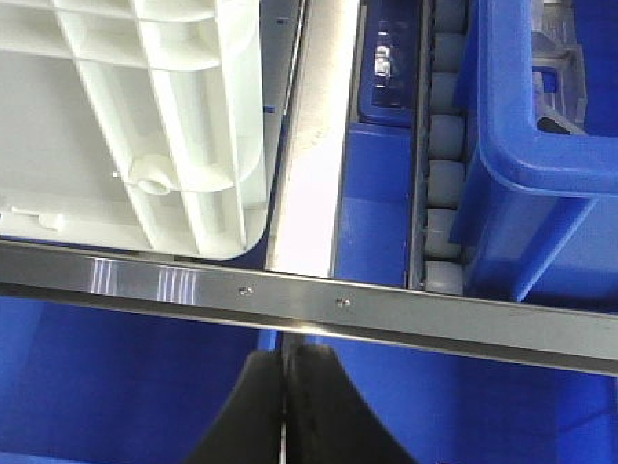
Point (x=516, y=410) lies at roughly 87.0 cm from the camera.
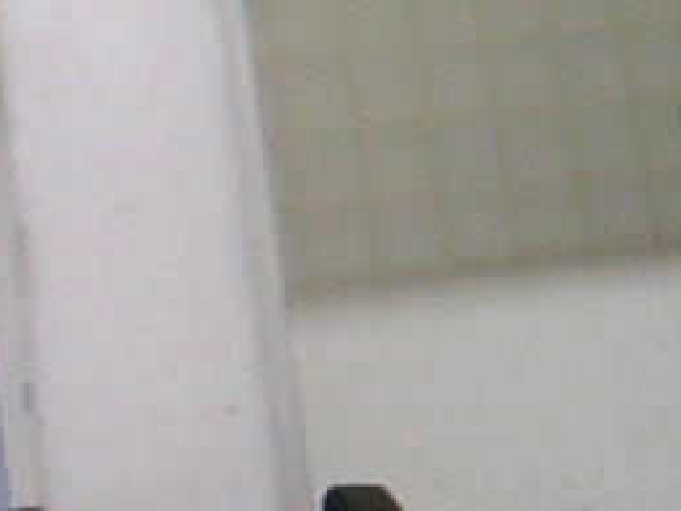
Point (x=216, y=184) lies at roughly 8.4 cm from the camera.
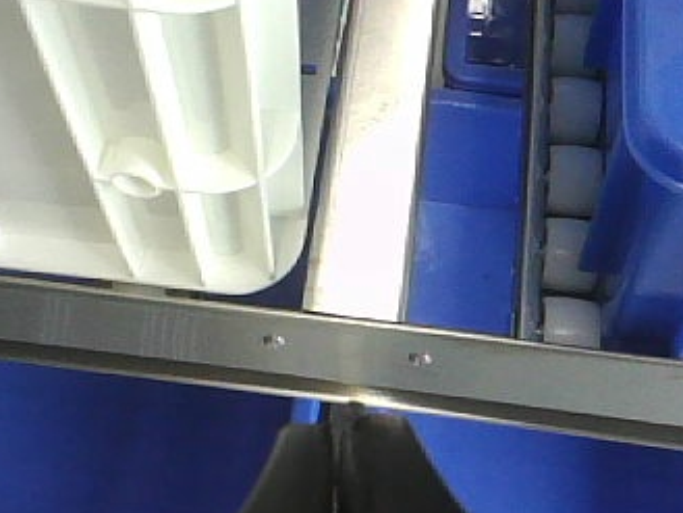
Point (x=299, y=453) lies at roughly 10.5 cm from the camera.
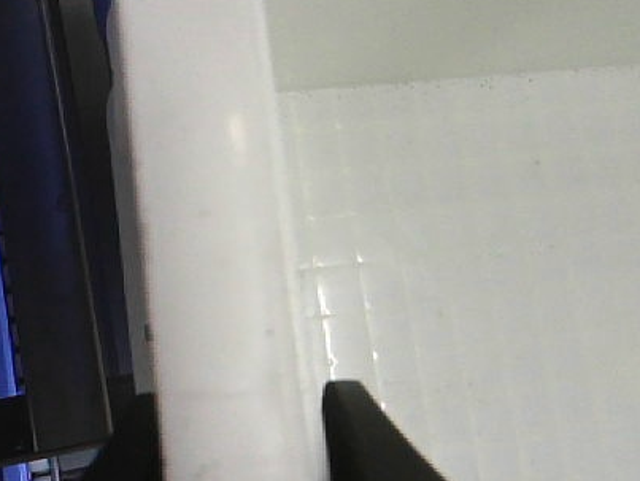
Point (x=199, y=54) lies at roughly 9.0 cm from the camera.
